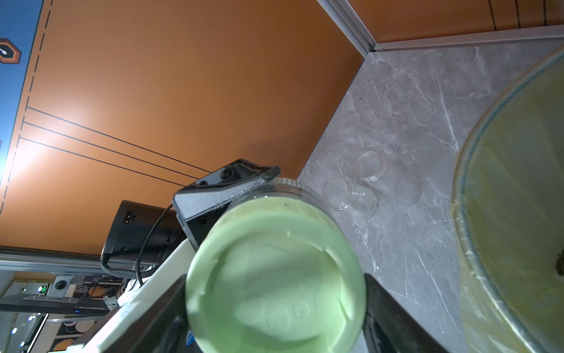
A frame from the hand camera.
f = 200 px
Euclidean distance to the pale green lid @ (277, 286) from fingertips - 0.9 cm
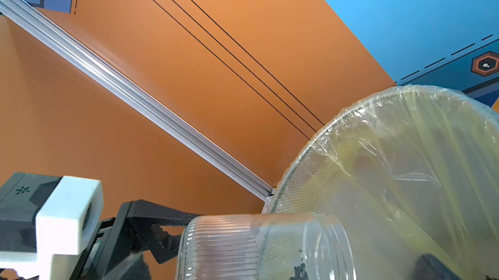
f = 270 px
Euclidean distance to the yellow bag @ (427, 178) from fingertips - 28.0 cm
